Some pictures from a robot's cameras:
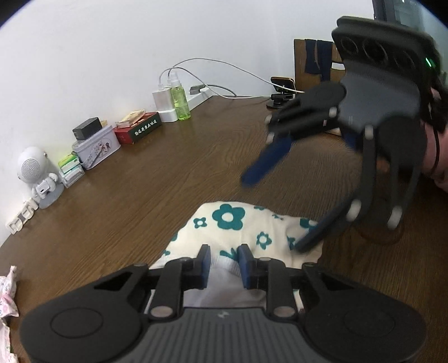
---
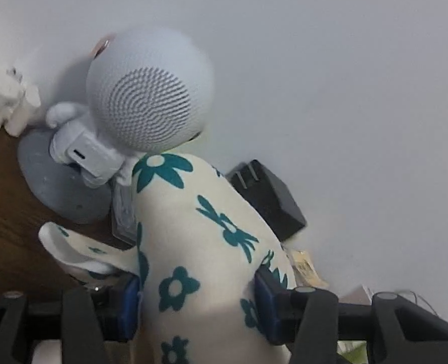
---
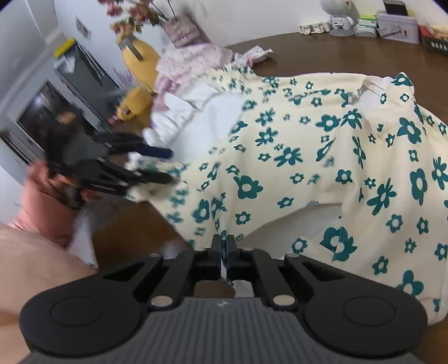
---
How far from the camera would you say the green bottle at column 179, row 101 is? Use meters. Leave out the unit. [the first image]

0.456

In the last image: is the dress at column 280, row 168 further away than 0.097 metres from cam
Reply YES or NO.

YES

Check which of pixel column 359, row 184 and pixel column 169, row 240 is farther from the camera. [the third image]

pixel column 169, row 240

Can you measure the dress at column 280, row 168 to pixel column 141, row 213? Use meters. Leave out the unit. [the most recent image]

0.222

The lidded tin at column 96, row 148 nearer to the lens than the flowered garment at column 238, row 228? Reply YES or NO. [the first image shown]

NO

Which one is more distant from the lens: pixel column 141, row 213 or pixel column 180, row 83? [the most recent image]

pixel column 180, row 83

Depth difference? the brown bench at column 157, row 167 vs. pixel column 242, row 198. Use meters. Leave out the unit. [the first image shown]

0.092

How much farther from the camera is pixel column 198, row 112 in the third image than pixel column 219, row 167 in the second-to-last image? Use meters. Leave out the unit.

0.054

